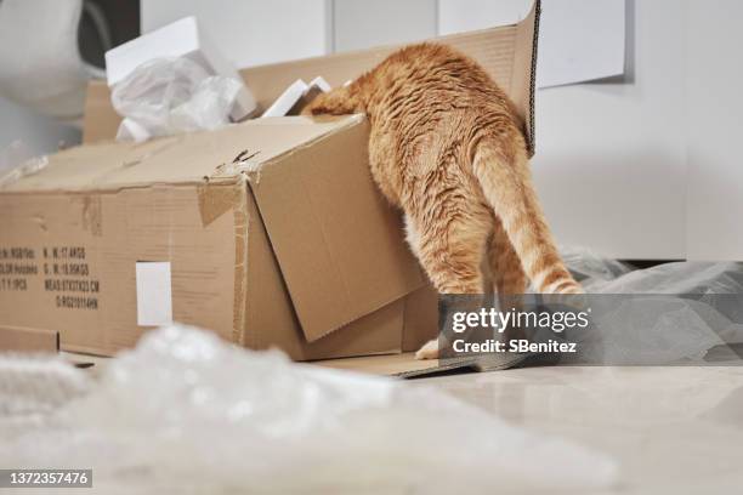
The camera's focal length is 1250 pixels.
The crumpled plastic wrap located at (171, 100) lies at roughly two hundred four centimetres from the camera.
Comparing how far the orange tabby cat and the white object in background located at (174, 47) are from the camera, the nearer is the orange tabby cat.
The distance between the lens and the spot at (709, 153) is one hundred ninety-one centimetres.
